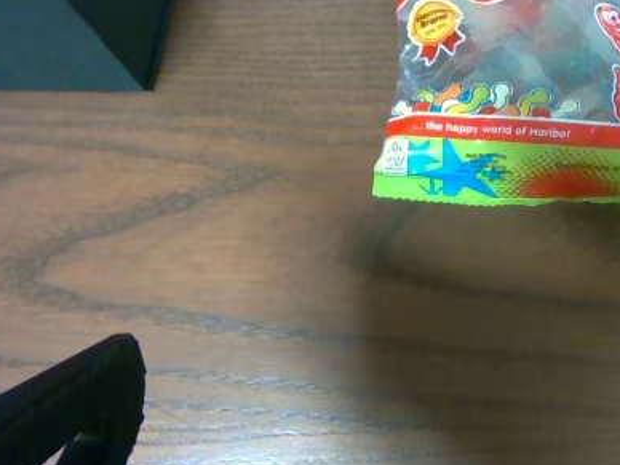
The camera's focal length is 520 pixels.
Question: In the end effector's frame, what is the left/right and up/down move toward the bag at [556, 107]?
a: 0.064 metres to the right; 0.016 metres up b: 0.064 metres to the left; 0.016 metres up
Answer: a

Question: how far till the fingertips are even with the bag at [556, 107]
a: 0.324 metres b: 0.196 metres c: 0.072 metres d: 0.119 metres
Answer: d

